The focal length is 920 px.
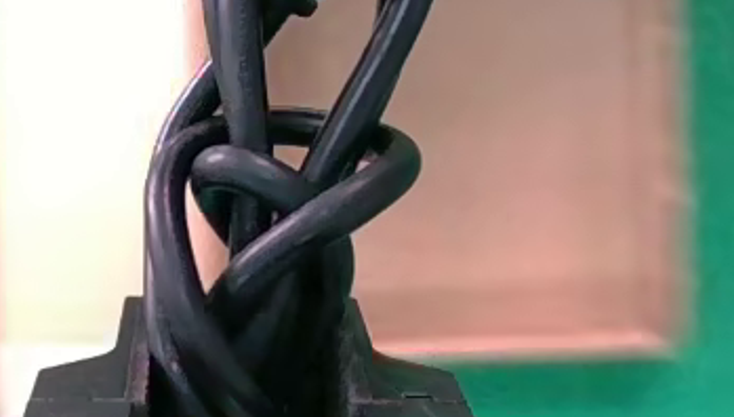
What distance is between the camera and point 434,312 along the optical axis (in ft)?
1.363

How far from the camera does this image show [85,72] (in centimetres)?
46.0

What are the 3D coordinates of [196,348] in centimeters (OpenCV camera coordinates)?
(-2.6, 2.1, 13.7)

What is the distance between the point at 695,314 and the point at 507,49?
13.3cm

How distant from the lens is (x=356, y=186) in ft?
0.460

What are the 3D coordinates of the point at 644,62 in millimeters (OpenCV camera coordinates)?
(107, -56, 402)

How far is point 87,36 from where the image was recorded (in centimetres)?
45.9

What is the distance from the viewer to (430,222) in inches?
16.51

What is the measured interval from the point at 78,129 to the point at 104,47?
4.3cm

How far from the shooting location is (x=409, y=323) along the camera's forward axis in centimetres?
41.8

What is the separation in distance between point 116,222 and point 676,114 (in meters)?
0.251

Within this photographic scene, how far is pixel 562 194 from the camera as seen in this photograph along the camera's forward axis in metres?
0.407

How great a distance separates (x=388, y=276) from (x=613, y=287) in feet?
0.305

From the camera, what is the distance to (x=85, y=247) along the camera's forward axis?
0.455m

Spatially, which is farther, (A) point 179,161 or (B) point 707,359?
(B) point 707,359

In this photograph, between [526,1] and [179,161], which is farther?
[526,1]
